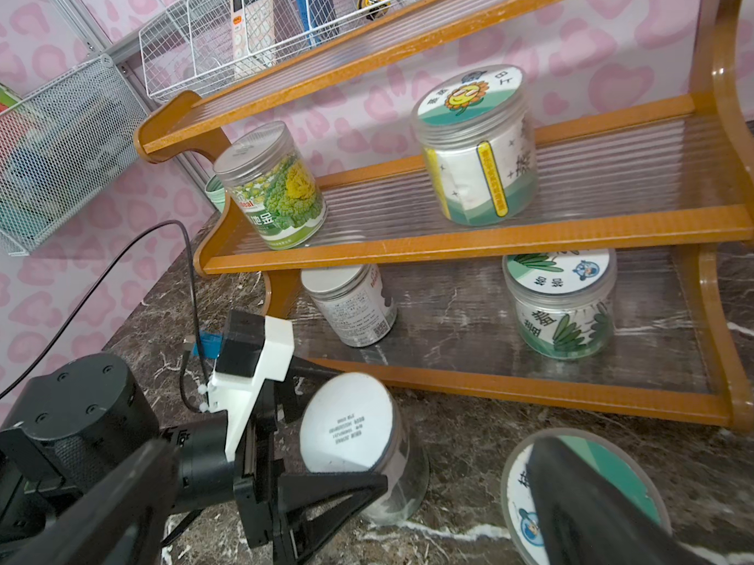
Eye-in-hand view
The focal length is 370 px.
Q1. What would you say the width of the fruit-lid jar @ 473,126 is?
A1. That'd be about 79 millimeters.

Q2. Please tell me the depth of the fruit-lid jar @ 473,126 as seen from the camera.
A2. That's 249 millimeters.

